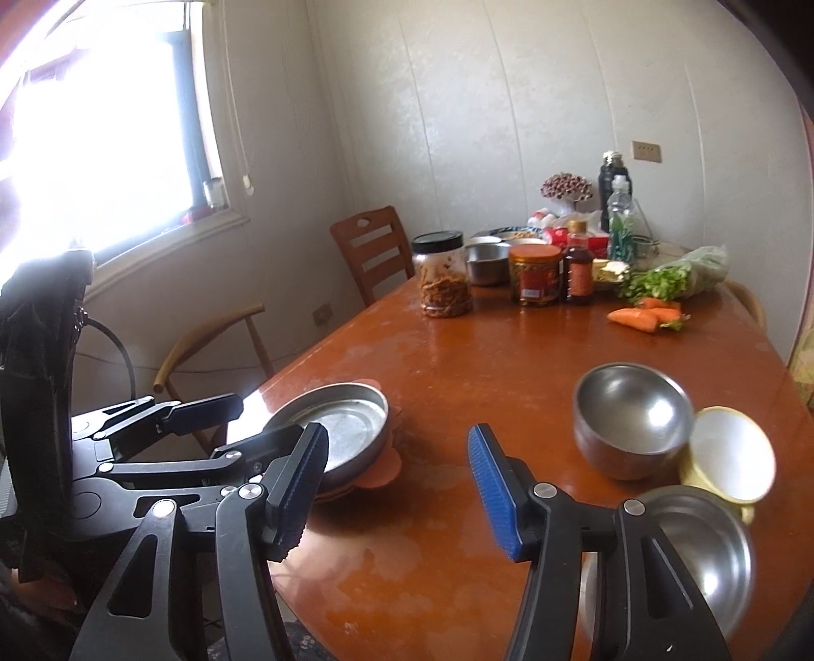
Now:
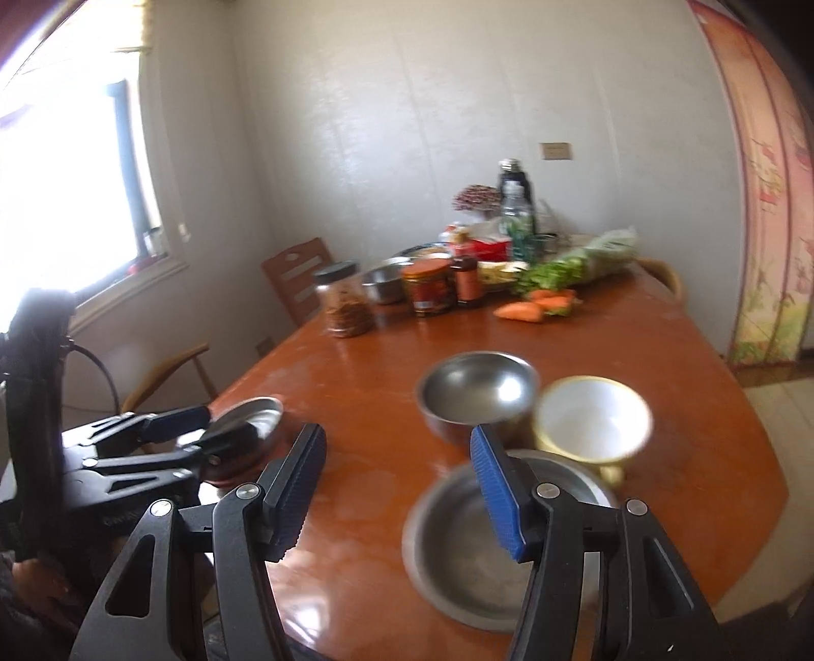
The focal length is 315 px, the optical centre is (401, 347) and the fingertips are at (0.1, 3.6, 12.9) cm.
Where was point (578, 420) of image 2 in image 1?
[710, 452]
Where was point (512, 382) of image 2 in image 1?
[663, 403]
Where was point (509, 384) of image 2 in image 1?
[661, 405]
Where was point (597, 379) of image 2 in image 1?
[730, 411]
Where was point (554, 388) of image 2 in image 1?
[699, 417]
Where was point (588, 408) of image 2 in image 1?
[717, 440]
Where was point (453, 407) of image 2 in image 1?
[606, 423]
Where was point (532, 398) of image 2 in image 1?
[686, 426]
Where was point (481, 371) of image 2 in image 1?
[633, 386]
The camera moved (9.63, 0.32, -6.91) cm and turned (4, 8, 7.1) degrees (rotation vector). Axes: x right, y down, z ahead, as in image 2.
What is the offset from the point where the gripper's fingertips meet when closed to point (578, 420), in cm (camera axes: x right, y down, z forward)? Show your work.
In image 1: (710, 452)
Lens distortion: too large to triangulate
Depth ~ 27.7 cm
Right of the camera ~ 18.0 cm
Down from the camera ~ 7.4 cm
Offset = (right, down, depth) - fingertips = (18.0, 7.4, 27.7) - (0.1, 3.6, 12.9) = (17.9, 3.8, 14.8) cm
If I closed now, would that point be between the fingertips? no
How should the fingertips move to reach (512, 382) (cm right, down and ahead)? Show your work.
In image 1: (663, 403)
Lens distortion: too large to triangulate
Depth ~ 31.0 cm
Right of the camera ~ 11.4 cm
Down from the camera ~ 3.6 cm
Offset = (right, down, depth) - fingertips = (11.4, 3.6, 31.0) - (0.1, 3.6, 12.9) = (11.3, 0.0, 18.1) cm
If I closed now, would that point be between the fingertips? no
